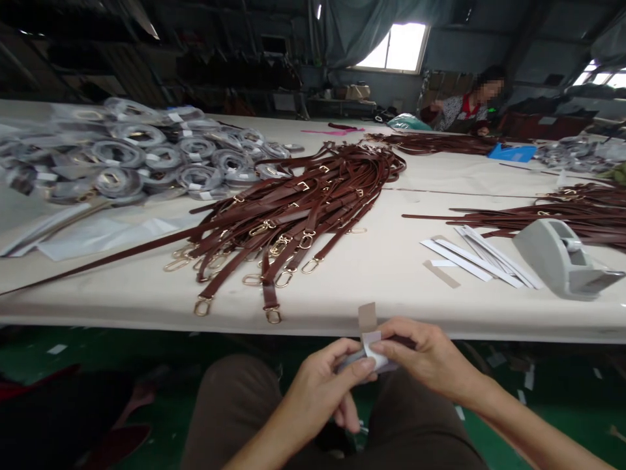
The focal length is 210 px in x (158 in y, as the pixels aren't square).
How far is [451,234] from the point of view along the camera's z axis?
47.5 cm

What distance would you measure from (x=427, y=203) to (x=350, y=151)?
562 millimetres

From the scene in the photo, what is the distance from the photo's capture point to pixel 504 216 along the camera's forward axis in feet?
1.657

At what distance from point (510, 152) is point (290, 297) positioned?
141.2cm

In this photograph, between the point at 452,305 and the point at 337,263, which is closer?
the point at 452,305

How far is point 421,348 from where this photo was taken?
0.694ft

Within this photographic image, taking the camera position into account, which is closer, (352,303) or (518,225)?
(352,303)

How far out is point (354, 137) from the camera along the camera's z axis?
51.02 inches

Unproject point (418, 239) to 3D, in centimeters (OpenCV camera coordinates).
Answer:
(26.0, 1.5, 47.4)

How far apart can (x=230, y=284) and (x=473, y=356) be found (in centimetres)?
112.5

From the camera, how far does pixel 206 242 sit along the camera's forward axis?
0.516 metres

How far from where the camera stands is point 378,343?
25.0 centimetres

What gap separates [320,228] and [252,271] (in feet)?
0.601

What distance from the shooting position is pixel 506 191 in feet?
2.110

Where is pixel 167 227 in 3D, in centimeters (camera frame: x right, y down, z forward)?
(-31.1, -2.3, 56.5)

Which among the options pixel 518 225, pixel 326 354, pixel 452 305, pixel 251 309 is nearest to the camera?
pixel 326 354

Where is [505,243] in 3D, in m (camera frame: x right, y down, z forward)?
(0.476, 0.031, 0.425)

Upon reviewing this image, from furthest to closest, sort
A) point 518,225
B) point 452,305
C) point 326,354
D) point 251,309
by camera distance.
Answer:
point 518,225 → point 251,309 → point 452,305 → point 326,354

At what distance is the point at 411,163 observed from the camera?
3.020 ft

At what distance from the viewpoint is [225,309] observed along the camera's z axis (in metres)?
0.422

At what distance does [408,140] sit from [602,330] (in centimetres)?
135.3

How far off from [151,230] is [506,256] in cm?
80.0

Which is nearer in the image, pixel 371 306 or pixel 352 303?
pixel 371 306
